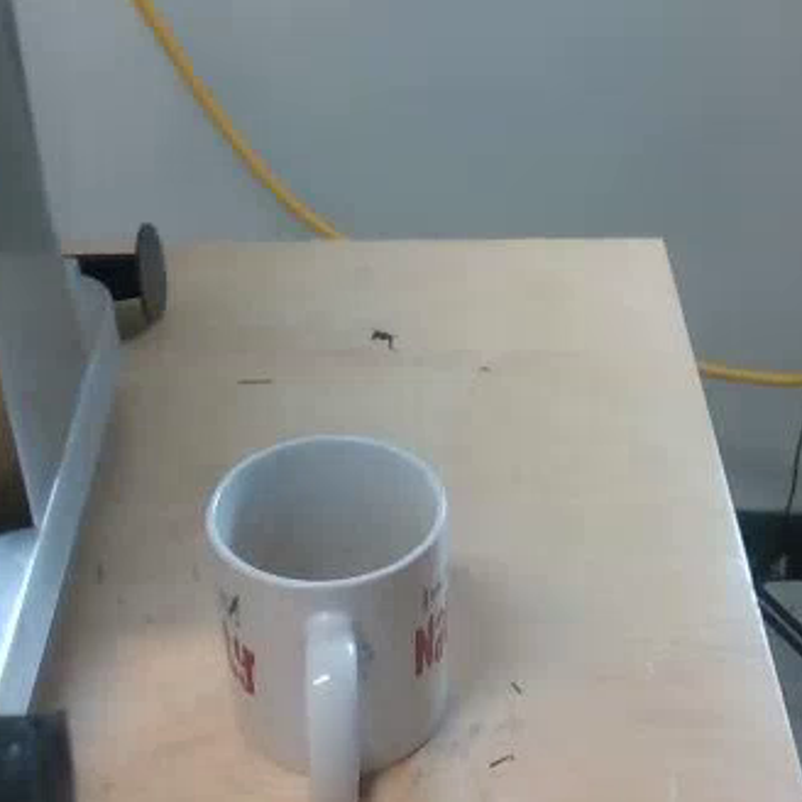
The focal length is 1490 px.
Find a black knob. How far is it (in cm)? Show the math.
Position in the image: (133, 275)
Edges: (119, 252), (151, 320)
Size in pixels = sqrt((151 - 119)^2 + (320 - 252)^2) = 75 px
Physical size ≈ 3.8 cm
Distance = focal length * physical size / size in pixels = 1490 * 3.8 / 75 = 75.5 cm
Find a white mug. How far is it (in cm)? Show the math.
Position in the image: (323, 524)
Edges: (223, 632), (446, 632)
Size in pixels = 446 - 223 = 223 px
Physical size ≈ 7.6 cm
Distance = focal length * physical size / size in pixels = 1490 * 7.6 / 223 = 50.8 cm
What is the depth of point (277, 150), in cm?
141.4
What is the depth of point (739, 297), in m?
1.533
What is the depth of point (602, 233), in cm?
148.1
